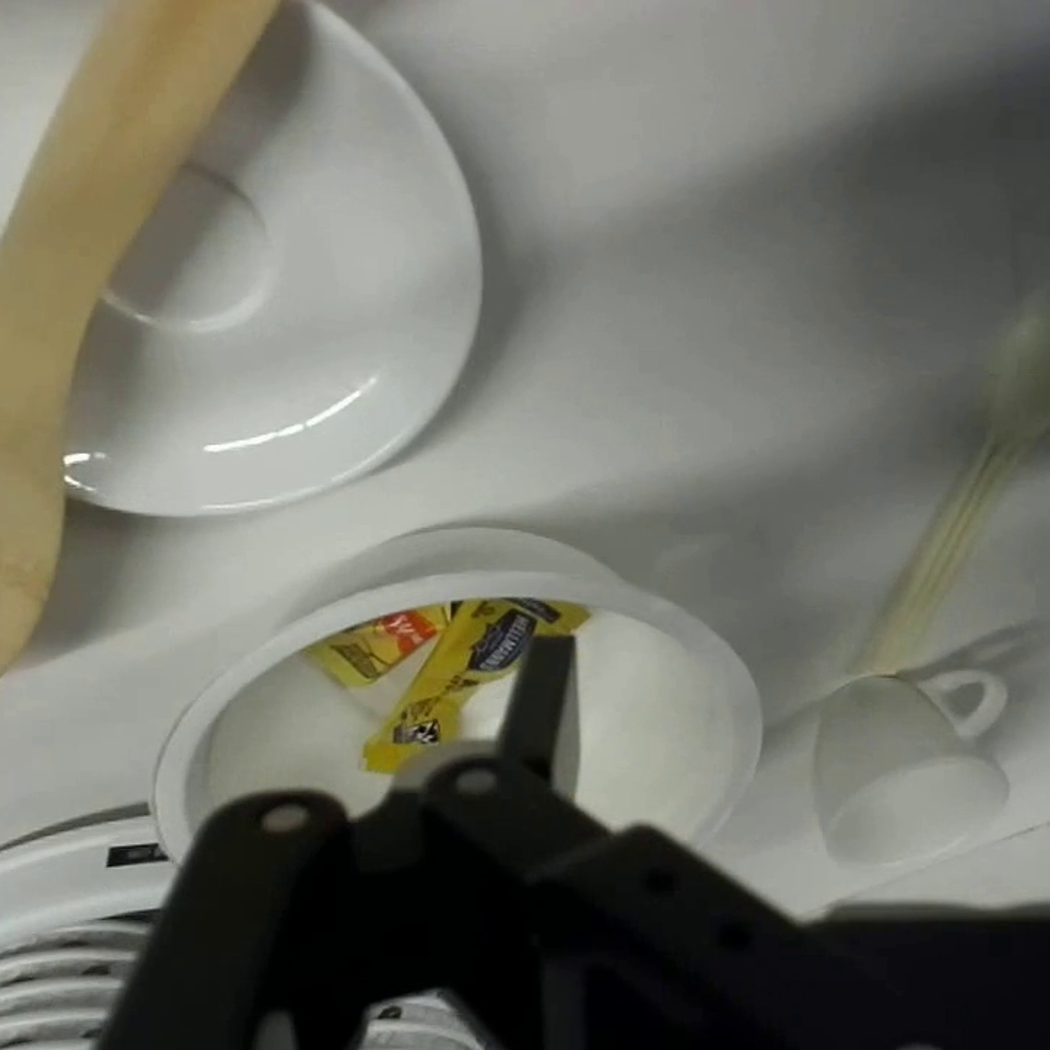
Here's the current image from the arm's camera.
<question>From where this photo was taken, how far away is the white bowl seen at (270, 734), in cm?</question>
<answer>30.8 cm</answer>
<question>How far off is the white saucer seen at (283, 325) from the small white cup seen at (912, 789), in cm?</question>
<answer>23.6 cm</answer>
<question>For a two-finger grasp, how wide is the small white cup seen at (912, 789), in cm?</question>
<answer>6.0 cm</answer>
